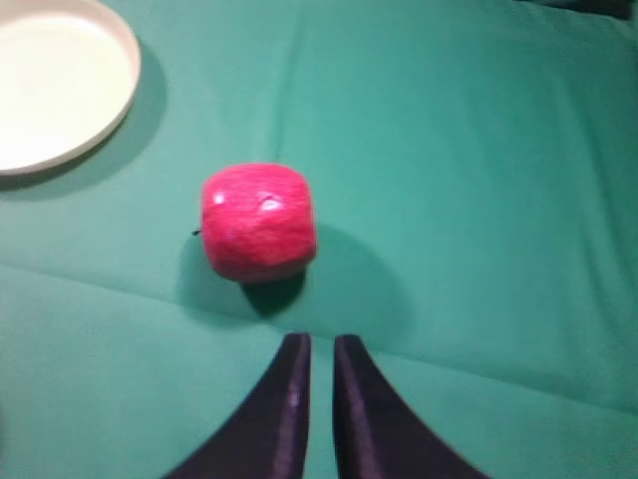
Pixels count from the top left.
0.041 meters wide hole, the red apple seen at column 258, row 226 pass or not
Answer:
no
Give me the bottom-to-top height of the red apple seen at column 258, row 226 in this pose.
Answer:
0.079 meters
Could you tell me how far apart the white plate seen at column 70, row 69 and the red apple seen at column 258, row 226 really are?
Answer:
0.259 meters
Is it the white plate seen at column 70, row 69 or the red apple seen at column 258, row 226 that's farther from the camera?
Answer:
the white plate
